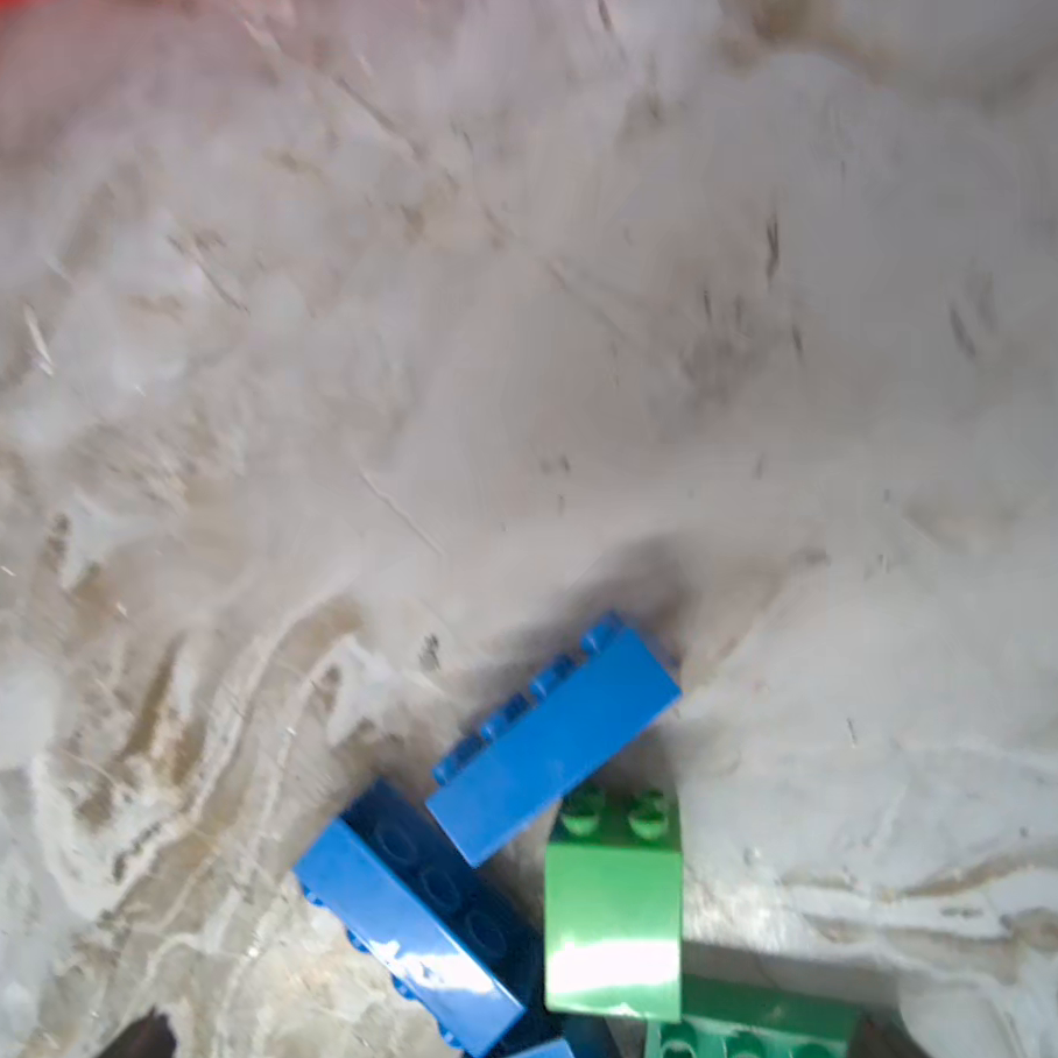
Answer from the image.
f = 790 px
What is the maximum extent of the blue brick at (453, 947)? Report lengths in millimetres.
approx. 62 mm
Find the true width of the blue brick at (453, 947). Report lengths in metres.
approx. 0.034 m
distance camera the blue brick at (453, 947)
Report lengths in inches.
approx. 7.4 in
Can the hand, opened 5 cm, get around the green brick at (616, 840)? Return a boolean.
true
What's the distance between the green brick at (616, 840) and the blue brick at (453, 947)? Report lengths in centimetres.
approx. 4.7 cm
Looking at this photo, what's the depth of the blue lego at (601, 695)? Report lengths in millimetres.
approx. 177 mm
